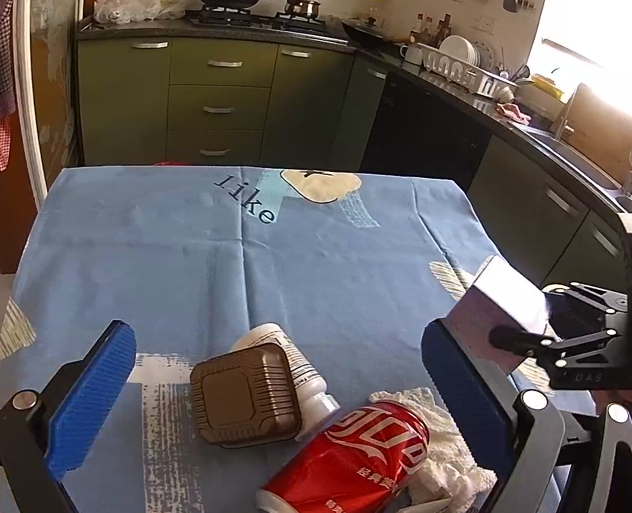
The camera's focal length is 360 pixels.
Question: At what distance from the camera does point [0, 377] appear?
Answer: ~18.9 centimetres

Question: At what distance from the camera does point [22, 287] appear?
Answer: ~25.2 centimetres

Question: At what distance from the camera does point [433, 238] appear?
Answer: ~48.2 centimetres

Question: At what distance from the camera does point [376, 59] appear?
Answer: ~138.1 centimetres

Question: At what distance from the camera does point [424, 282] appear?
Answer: ~40.9 centimetres

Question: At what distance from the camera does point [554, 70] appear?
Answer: ~114.6 centimetres

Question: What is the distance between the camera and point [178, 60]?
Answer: ~121.0 centimetres

